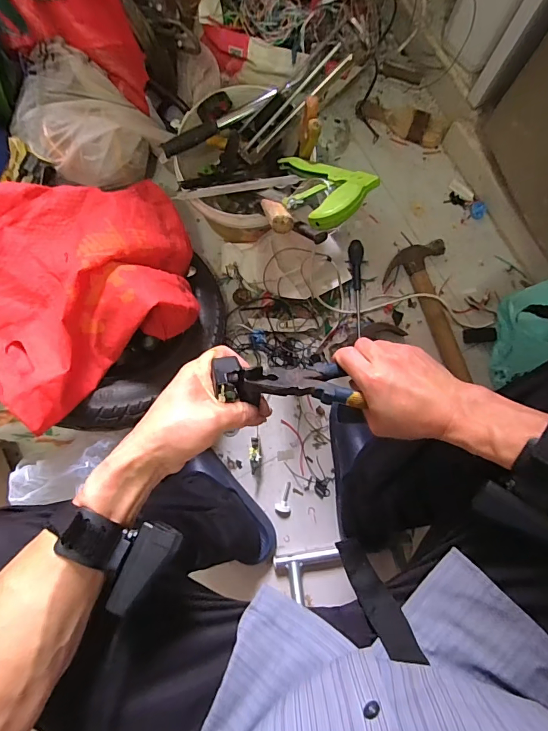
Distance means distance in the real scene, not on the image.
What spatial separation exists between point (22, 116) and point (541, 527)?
932 mm

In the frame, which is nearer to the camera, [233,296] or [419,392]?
[419,392]

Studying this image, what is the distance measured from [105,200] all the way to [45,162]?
7.44 inches

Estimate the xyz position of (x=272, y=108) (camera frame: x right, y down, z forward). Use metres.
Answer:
(-0.002, -0.420, 0.647)

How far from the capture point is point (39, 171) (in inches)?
25.82

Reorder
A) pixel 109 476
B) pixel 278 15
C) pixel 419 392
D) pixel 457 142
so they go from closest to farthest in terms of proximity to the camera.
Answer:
pixel 109 476, pixel 419 392, pixel 278 15, pixel 457 142

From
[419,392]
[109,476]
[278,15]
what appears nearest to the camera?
[109,476]

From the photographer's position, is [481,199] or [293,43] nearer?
[293,43]

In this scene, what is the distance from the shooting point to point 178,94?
74.0 centimetres

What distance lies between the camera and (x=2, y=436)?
2.153ft

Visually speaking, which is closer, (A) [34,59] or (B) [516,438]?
(B) [516,438]

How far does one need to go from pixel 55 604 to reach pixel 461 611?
33.8 cm

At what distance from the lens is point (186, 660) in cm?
36.3

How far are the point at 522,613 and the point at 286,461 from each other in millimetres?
457

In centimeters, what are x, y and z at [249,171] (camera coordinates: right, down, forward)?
(-4.4, -35.0, 71.4)

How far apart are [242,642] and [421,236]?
72.9 centimetres

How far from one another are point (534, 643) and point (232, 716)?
0.868 ft

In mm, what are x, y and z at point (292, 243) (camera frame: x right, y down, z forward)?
(34, -222, 722)

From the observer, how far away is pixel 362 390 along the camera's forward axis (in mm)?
387

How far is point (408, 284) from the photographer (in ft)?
2.519

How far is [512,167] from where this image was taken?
0.650m

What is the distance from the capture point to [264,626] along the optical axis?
38.3 centimetres

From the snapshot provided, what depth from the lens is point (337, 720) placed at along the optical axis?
0.248m
